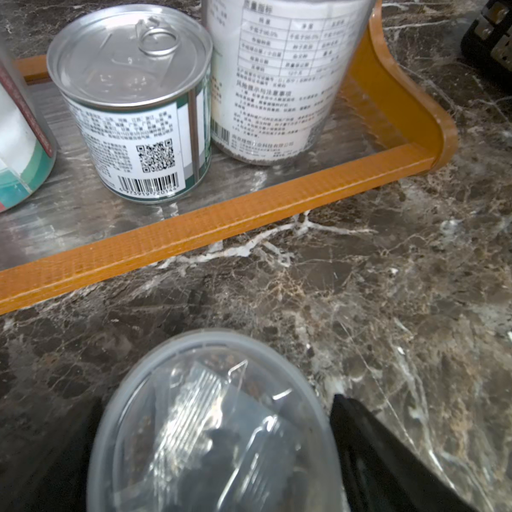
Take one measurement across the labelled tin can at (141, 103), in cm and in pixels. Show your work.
Actual span ≈ 6.5 cm
Opposite edges: (66, 102), (209, 105)
Apparent span = √((209 − 66)² + (105 − 102)²) = 143 px
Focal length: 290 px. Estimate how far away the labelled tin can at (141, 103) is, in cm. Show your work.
Depth = focal length × actual span ÷ apparent span = 290 × 6.5 ÷ 143 = 13.2 cm
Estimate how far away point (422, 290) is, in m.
0.169
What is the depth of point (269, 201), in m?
0.166
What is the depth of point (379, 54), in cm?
19.9
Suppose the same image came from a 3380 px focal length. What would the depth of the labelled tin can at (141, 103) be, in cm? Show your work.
Depth = focal length × actual span ÷ apparent span = 3380 × 6.5 ÷ 143 = 153.6 cm
